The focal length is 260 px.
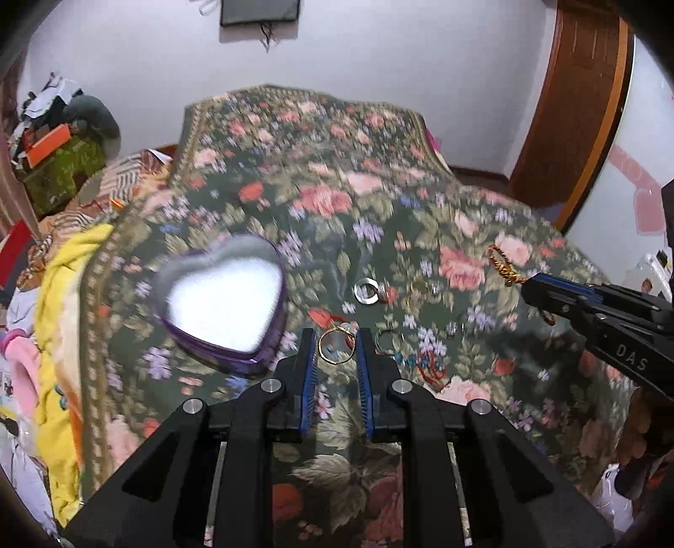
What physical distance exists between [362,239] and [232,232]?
0.123 meters

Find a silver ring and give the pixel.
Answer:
(366, 291)

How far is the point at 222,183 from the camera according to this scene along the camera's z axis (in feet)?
0.885

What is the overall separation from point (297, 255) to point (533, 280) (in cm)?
18.6

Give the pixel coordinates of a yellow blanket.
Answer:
(63, 320)

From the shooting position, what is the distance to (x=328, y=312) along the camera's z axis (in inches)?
7.76

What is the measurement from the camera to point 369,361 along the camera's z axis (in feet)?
0.301

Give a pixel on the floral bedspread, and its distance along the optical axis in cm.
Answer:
[328, 198], 25.5 cm

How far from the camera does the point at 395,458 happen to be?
12.4 cm

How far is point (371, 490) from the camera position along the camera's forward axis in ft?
0.353

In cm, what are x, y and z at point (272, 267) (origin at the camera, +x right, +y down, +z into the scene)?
(-4.6, -0.3, 17.9)

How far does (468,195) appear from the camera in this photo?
0.333 meters

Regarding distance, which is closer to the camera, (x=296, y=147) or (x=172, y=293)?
(x=172, y=293)

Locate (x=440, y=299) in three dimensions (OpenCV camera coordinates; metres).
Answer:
(0.092, 0.024, 0.220)

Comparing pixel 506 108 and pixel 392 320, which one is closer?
pixel 392 320

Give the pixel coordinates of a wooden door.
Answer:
(581,106)

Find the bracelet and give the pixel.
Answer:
[503, 267]

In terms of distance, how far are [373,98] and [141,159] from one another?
126.8 centimetres

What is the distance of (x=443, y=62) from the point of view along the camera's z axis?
1121mm

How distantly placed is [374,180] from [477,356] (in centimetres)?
23.5

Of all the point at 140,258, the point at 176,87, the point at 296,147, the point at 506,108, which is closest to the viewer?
the point at 140,258

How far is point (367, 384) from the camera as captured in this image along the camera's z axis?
8.1 centimetres

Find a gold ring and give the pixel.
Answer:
(336,346)
